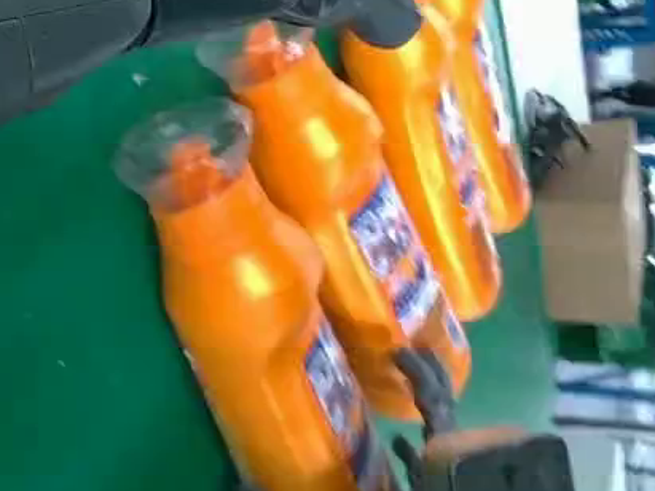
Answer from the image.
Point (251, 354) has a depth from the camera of 11.7 inches.
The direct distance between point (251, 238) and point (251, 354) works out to 2.0 inches.
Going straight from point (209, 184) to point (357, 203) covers 4.1 inches.
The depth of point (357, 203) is 14.1 inches.
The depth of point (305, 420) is 12.5 inches.
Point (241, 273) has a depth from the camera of 11.3 inches.
